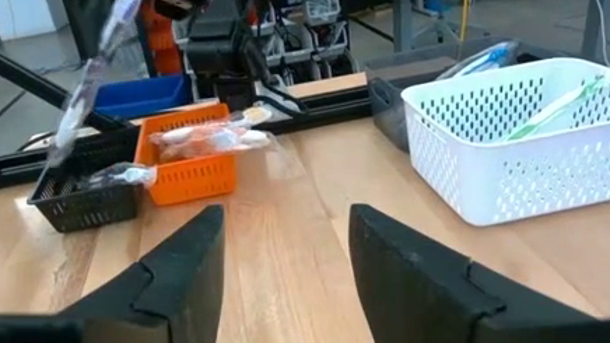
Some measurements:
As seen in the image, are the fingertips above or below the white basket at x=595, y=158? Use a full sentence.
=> The fingertips appear below the white basket at x=595, y=158 in the image.
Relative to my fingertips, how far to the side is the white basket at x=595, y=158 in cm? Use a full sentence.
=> The sideways correction needed to align the end effector with the white basket at x=595, y=158 is 27.2 cm to the right.
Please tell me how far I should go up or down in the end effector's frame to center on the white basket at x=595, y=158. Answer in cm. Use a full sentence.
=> The up/down offset of the white basket at x=595, y=158 from the tool axis, in the gripper's own frame, is 8.1 cm down.
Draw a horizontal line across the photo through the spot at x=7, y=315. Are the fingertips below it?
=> No.
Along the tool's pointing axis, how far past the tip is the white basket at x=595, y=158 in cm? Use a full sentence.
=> The forward offset of the white basket at x=595, y=158 from the gripper's fingertips along the tool axis is 23.6 cm.
